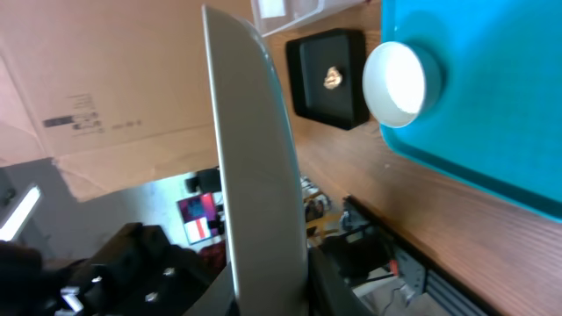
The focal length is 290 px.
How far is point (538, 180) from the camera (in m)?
0.303
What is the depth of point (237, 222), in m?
0.069
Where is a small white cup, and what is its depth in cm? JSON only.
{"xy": [400, 71], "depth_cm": 42.4}
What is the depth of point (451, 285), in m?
0.437
